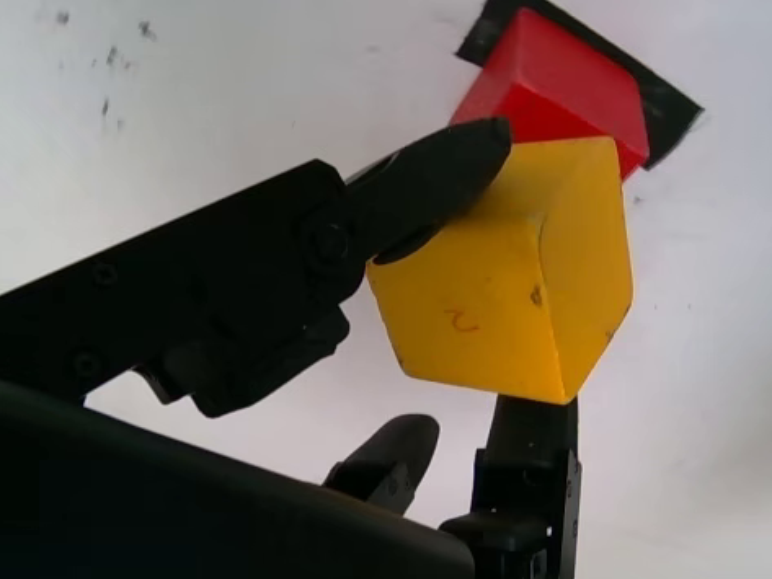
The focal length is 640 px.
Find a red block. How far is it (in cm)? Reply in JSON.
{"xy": [544, 79], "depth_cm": 18.3}
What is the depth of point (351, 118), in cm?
24.5
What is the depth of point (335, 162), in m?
0.262
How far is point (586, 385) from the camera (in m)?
0.361
